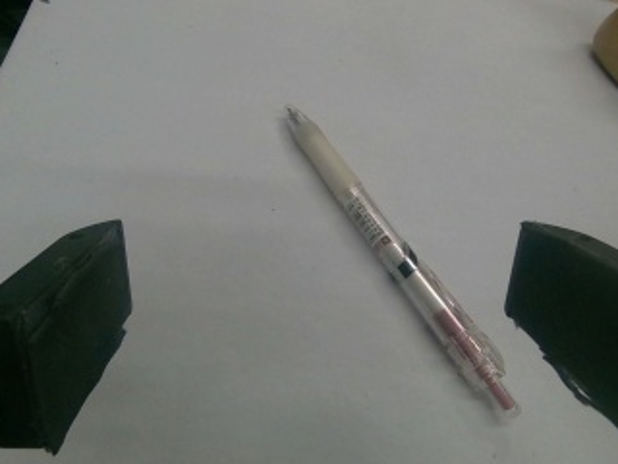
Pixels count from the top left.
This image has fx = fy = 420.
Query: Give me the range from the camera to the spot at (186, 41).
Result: 22.2 centimeters
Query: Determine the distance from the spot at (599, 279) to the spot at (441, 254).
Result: 10.2 centimeters
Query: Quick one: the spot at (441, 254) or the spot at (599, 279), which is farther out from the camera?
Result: The spot at (441, 254)
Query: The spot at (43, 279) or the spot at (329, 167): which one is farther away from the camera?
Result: The spot at (329, 167)
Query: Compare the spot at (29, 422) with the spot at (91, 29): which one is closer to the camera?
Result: The spot at (29, 422)
